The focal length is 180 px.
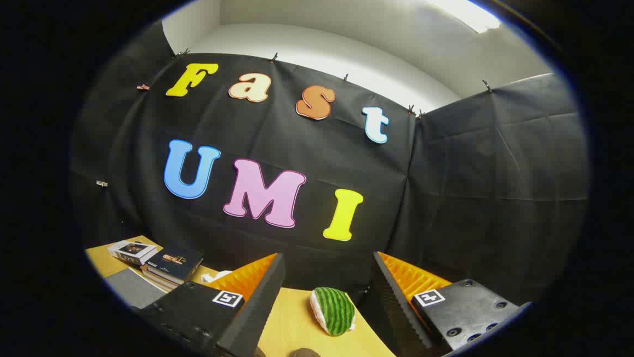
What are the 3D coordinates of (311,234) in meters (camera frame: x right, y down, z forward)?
(-0.031, 0.323, 0.860)

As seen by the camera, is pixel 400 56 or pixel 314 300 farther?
pixel 400 56

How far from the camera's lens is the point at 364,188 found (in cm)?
96.1

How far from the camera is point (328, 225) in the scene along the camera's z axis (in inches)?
34.94

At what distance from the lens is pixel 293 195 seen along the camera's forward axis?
0.861 m

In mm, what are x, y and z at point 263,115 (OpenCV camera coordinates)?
(-283, -373, 863)

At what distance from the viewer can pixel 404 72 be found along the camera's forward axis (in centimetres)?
145.8

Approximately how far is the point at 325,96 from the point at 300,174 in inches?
21.74

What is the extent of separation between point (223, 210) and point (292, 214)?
34.0 cm

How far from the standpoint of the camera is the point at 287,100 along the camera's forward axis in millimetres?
905

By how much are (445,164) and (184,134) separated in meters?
1.399

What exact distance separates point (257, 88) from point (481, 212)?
1325 mm

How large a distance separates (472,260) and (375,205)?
639 millimetres

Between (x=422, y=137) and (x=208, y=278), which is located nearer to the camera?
(x=208, y=278)

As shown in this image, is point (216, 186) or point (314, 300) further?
point (216, 186)

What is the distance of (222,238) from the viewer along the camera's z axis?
0.741 meters

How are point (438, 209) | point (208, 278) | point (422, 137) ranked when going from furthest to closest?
1. point (422, 137)
2. point (438, 209)
3. point (208, 278)

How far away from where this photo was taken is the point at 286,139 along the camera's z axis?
2.891 feet

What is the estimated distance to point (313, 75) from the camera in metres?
0.977

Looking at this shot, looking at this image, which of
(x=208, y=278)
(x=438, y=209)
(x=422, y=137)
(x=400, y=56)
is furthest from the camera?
(x=400, y=56)

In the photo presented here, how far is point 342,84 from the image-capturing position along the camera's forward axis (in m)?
1.022

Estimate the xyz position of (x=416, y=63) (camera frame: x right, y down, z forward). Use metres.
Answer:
(1.174, -1.651, 1.513)

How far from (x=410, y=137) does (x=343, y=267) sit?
104.5 cm
